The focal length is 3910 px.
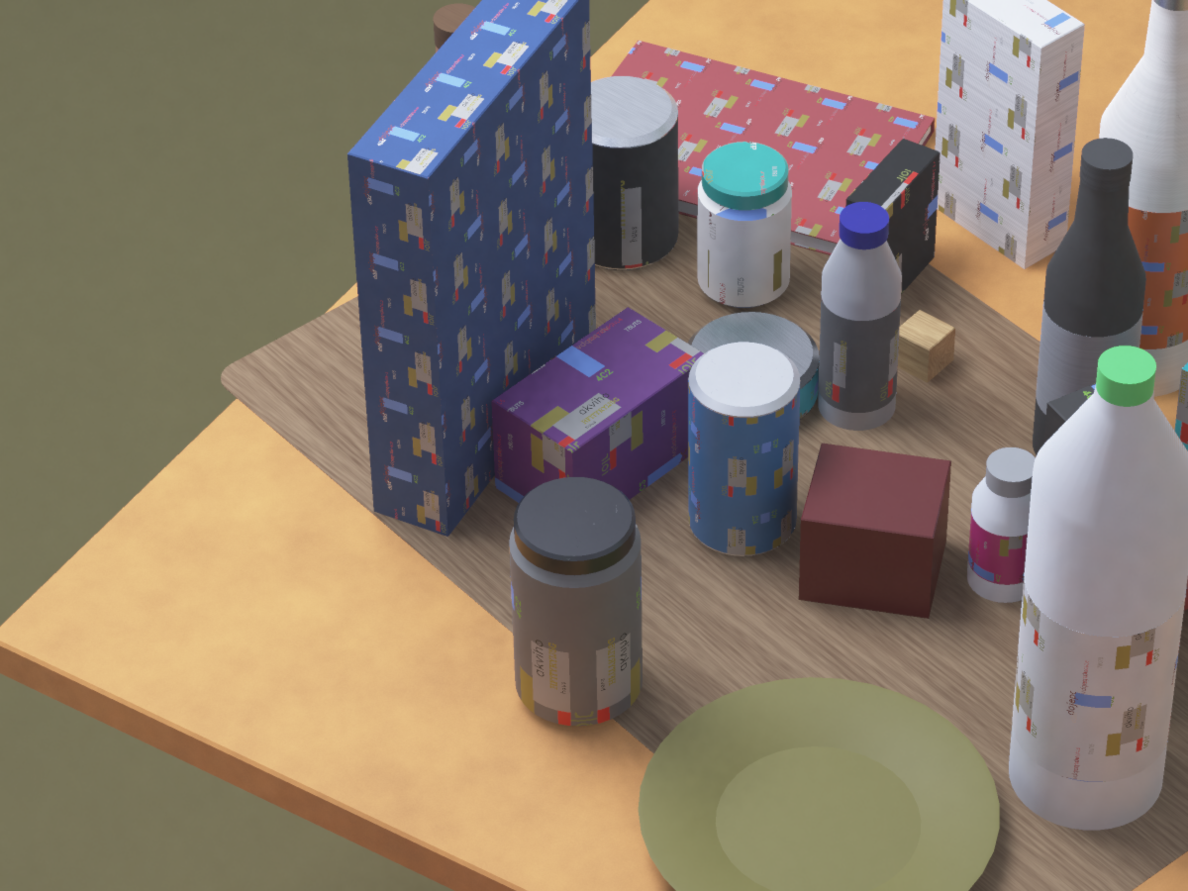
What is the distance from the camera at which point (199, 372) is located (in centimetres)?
344.9

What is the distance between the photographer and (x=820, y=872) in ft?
7.152

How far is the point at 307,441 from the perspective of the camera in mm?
2456

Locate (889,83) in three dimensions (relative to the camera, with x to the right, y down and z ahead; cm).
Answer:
(20.6, -25.2, 271.9)

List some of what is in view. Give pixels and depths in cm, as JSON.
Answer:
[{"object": "jar", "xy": [744, 225], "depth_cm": 249.0}, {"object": "box", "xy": [1008, 122], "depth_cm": 250.8}]

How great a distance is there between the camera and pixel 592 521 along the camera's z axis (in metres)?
2.198

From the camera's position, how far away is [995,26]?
2.473 m

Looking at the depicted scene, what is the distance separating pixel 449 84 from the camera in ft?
7.424

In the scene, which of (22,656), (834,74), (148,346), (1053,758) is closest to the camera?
(1053,758)

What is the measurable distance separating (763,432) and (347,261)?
1308mm

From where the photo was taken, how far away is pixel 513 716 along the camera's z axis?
227.8 cm

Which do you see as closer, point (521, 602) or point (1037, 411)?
point (521, 602)

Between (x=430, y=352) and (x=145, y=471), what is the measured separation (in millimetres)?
1105

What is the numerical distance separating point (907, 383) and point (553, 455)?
0.868ft

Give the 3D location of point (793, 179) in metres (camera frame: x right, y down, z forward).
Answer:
(0.134, -0.178, 2.622)

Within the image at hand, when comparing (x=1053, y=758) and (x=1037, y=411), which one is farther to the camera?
(x=1037, y=411)

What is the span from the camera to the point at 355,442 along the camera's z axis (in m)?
2.455

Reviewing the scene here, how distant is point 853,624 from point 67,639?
469 millimetres
